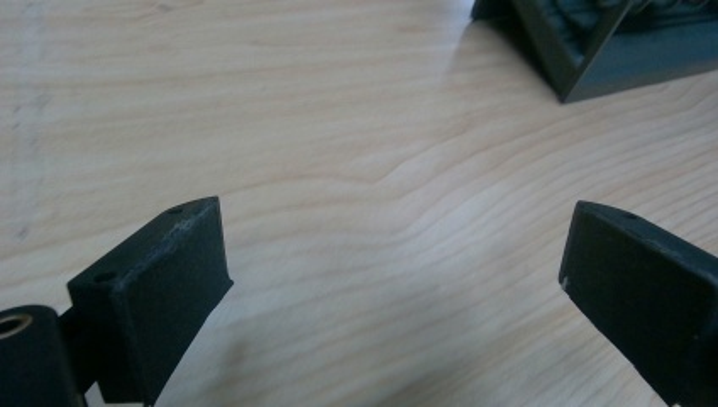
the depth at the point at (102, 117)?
15.3 cm

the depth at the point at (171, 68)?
17.8 cm

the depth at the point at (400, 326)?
11.8 cm

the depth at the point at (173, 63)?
18.0 cm

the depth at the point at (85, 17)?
19.3 cm

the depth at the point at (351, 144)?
16.3 cm

